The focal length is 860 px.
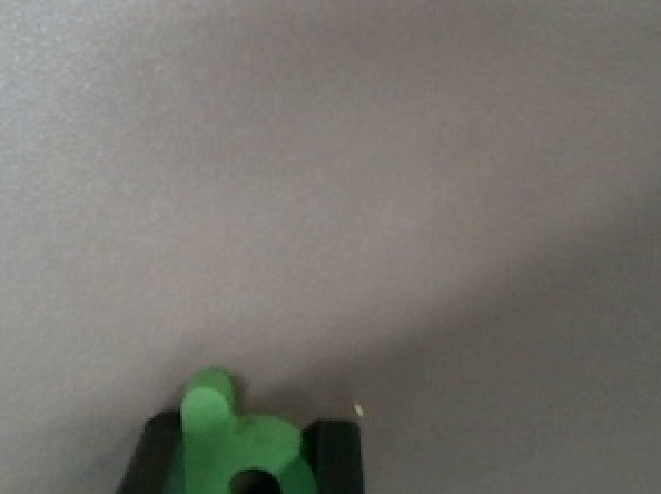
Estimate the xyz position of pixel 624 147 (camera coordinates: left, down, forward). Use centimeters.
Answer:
(-5.0, -1.7, 14.6)

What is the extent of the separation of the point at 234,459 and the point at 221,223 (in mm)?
41

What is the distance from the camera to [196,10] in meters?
0.140

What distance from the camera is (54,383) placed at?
158 mm

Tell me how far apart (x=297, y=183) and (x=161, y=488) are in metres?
0.054

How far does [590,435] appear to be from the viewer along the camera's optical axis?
16.0 centimetres

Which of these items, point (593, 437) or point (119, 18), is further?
point (593, 437)

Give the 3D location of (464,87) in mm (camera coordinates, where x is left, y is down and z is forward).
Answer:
(-22, -27, 143)

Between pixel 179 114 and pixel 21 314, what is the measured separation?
0.046 m

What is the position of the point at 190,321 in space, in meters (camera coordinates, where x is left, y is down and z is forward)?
(0.025, 0.013, 0.154)

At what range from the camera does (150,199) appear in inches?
5.84

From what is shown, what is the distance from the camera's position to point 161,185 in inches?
5.82

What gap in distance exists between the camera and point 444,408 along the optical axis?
15.9 centimetres

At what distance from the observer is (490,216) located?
0.149m

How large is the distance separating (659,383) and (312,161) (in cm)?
7.4

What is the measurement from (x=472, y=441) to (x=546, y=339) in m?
0.023

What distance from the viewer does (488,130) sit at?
0.477ft

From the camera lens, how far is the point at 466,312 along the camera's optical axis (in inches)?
6.06
